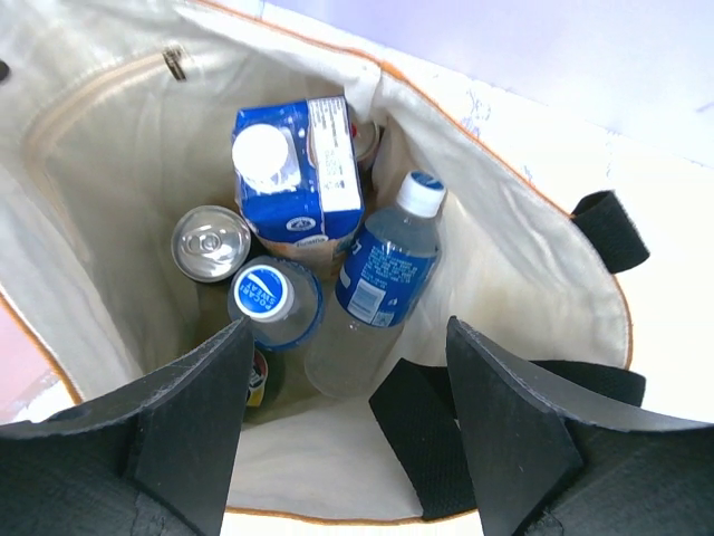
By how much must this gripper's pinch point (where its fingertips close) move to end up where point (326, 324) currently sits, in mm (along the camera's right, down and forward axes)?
(-23, 26, 225)

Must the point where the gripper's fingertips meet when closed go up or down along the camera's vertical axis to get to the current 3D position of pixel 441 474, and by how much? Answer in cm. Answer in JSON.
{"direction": "down", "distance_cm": 5.6}

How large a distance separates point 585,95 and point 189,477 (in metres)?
0.509

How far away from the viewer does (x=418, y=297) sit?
0.342m

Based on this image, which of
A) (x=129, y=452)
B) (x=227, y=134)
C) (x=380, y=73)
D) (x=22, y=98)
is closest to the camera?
(x=129, y=452)

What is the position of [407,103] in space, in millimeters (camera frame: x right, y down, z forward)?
(23, -73, 192)

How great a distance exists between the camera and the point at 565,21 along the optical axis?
379 millimetres

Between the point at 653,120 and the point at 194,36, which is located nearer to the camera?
the point at 194,36

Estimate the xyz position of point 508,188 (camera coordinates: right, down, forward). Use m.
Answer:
(0.072, -0.038, 0.203)

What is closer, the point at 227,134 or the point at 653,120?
the point at 227,134

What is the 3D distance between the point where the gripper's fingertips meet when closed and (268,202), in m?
0.104

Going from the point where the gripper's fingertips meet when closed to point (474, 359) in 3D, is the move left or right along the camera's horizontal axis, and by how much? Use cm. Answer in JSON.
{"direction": "right", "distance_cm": 3.3}

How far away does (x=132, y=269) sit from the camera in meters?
0.326

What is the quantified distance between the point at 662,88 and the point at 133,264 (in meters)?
0.495

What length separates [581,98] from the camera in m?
0.461

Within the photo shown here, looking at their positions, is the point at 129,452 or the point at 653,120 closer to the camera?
the point at 129,452

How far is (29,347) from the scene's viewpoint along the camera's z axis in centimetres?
40.4

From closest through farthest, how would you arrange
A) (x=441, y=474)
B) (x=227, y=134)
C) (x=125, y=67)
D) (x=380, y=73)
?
(x=441, y=474) < (x=380, y=73) < (x=125, y=67) < (x=227, y=134)

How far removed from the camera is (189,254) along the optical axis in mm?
302

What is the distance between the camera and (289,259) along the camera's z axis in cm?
29.9

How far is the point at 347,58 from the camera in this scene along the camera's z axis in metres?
0.182

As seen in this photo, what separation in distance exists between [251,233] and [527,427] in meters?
0.257

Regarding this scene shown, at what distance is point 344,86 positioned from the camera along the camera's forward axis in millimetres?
207

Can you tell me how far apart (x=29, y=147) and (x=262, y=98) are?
0.150m

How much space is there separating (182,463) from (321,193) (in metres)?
0.160

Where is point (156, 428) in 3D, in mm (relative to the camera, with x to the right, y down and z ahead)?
(-35, 28, 76)

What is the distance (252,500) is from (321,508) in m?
0.026
